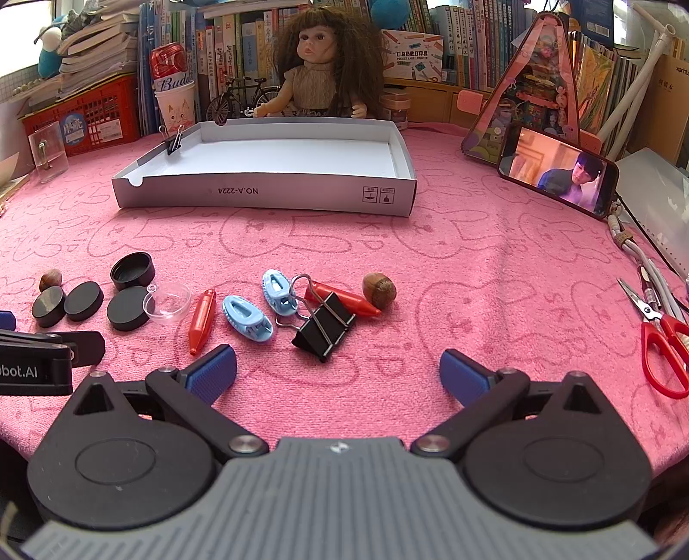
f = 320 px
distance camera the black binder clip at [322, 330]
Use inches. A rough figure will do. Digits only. 6
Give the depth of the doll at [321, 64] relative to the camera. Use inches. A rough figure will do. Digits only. 17
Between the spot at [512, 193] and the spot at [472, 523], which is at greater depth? spot at [512, 193]
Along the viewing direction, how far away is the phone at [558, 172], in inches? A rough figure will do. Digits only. 13
